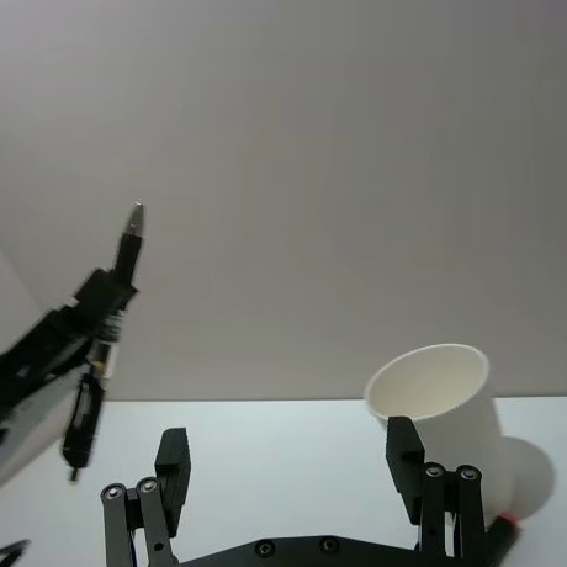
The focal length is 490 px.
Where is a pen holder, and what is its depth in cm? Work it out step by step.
Location: (439, 395)
Endpoints: (398, 357), (509, 461)
Apparent size = sqrt((509 - 398)^2 + (461 - 357)^2) = 152 px
Actual size: about 10.9 cm
Depth = focal length * actual size / apparent size = 490 * 10.9 / 152 = 35.1 cm
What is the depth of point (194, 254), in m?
0.600
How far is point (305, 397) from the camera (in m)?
0.635
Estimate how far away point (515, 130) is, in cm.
34.0
